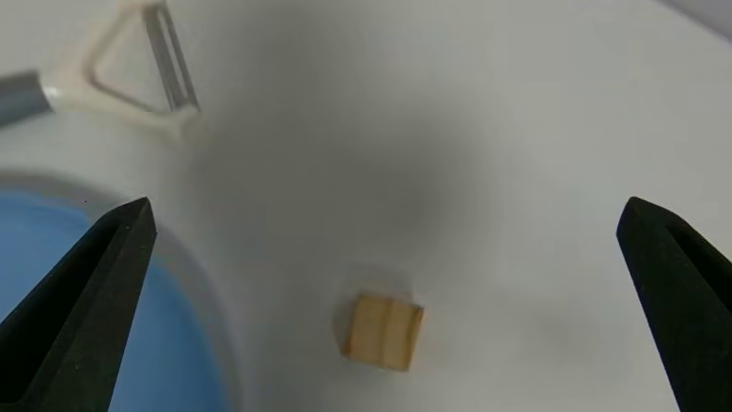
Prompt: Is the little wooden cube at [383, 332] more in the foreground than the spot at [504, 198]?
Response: yes

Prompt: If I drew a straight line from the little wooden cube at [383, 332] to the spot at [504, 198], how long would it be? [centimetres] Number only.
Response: 8.6

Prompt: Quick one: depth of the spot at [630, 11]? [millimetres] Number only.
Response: 301

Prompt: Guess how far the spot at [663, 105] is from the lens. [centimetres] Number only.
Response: 29.0

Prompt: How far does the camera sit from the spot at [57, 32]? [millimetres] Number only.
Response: 275

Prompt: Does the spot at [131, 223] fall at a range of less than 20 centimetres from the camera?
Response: yes

